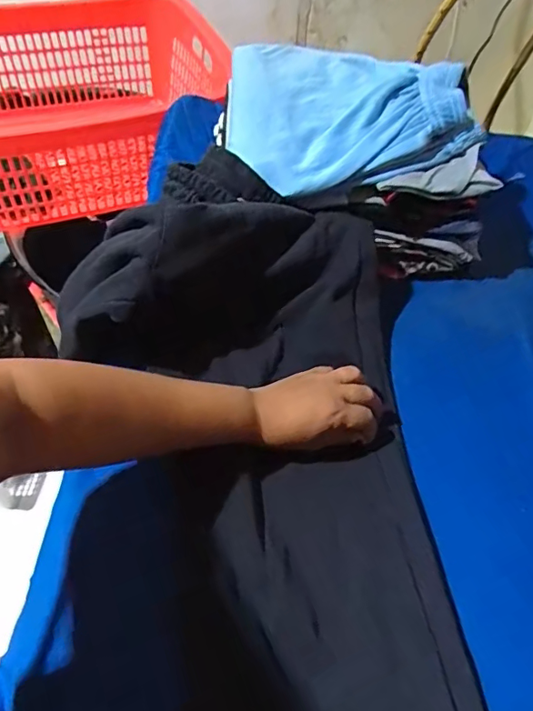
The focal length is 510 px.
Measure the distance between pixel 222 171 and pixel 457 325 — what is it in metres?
0.318

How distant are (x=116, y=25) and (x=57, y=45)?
12.7cm

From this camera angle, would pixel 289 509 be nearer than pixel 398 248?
Yes

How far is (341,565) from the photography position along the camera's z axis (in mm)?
435

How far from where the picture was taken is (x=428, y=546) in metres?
0.455

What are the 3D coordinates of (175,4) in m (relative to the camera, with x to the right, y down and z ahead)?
(-0.185, -0.712, 1.030)

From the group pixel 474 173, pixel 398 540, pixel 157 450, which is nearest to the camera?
pixel 157 450

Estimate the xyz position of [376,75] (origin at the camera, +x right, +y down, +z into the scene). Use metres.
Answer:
(0.131, -0.333, 0.606)

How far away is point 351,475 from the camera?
480mm

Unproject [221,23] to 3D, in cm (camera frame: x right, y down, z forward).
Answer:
(-12.6, -92.7, 141.8)

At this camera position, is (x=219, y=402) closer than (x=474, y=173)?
Yes

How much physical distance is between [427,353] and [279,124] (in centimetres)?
30.9

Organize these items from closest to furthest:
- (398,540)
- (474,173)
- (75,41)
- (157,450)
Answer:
(157,450)
(398,540)
(474,173)
(75,41)

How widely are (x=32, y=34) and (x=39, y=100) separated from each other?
0.443ft

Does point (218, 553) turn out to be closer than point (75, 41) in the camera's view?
Yes

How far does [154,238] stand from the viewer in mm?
457

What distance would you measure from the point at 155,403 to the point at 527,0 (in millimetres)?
1307

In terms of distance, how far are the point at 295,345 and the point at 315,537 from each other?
0.662 ft

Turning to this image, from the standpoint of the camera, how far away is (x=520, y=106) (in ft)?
4.578

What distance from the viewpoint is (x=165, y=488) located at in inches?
17.78

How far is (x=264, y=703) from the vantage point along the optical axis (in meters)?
0.398

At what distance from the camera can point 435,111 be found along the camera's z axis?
0.561 m

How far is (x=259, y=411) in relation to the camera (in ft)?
1.473
